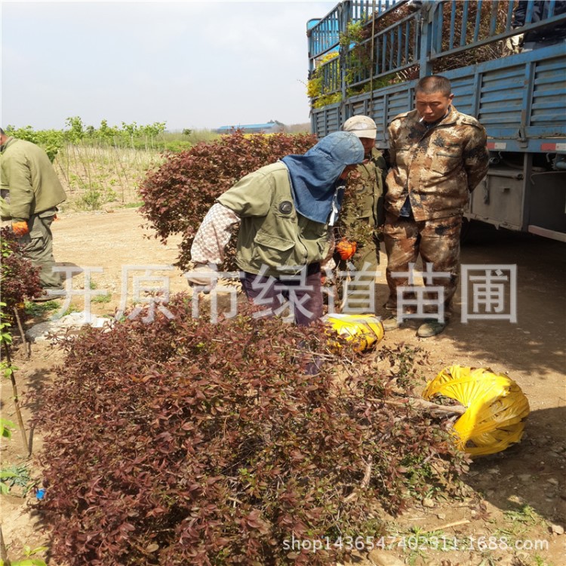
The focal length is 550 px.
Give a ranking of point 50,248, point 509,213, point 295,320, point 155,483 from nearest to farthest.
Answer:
1. point 155,483
2. point 295,320
3. point 509,213
4. point 50,248

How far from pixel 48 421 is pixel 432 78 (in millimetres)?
3490

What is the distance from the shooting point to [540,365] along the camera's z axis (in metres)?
4.04

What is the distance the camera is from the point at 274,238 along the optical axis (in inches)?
114

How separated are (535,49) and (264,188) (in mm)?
3361

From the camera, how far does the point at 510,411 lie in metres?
2.92

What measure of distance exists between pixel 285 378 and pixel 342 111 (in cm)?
725

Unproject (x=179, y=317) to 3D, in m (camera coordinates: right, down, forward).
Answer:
(-0.44, 0.15, 2.32)

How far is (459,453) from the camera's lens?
8.52 ft

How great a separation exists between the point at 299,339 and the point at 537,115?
11.1 ft

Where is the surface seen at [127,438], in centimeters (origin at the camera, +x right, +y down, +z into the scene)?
(-56, 56, 198)

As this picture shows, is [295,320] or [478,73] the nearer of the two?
[295,320]

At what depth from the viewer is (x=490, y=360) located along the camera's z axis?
4.17 metres

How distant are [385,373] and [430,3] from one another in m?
4.89

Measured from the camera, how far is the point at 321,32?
10.3 m

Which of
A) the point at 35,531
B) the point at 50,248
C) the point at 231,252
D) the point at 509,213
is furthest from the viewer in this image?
the point at 50,248

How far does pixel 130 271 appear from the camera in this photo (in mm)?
7000

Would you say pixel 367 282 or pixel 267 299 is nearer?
pixel 267 299

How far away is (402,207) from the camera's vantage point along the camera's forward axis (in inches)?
181

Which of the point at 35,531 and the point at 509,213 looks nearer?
the point at 35,531

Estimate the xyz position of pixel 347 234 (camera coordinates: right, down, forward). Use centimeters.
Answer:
(55, -41, 466)

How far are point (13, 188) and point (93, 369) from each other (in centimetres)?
385

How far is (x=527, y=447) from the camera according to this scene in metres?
3.05
